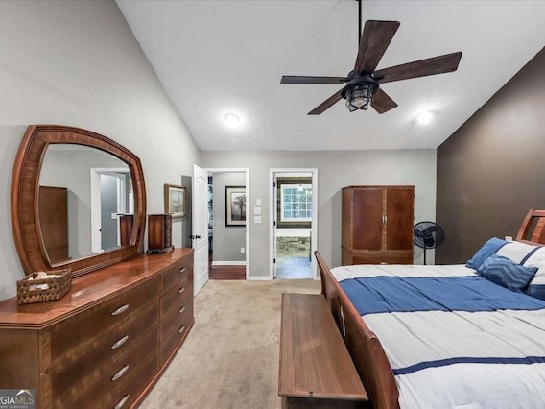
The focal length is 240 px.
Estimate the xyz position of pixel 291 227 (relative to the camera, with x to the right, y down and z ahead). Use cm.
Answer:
(63, 73, 768)

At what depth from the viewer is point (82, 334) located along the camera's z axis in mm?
1303

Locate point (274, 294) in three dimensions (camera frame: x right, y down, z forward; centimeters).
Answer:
(5, 142, 378)

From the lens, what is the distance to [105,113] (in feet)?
7.11

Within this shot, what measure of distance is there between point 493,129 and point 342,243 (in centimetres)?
270

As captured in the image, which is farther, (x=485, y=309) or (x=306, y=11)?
(x=306, y=11)

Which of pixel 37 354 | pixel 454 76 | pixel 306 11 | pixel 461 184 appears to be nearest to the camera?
pixel 37 354

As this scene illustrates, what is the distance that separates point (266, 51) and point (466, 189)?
3500 mm

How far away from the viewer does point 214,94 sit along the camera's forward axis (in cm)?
320

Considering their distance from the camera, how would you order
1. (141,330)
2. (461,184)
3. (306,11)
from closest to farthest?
(141,330) → (306,11) → (461,184)

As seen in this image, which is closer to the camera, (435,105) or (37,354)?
(37,354)

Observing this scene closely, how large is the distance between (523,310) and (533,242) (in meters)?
1.45

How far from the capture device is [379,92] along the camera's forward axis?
1.97m

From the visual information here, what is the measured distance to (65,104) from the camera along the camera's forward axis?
5.91ft

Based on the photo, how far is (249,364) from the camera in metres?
2.17

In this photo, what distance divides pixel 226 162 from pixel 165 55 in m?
2.03

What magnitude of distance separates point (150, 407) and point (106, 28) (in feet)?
10.1

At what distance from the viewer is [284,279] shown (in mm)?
4450

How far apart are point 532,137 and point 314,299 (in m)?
3.03

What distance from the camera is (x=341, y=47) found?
2560 mm

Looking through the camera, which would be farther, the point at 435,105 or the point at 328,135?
the point at 328,135

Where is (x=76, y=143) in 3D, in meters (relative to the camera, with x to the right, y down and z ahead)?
(-1.46, -0.45, 1.85)

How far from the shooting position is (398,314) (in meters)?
1.40
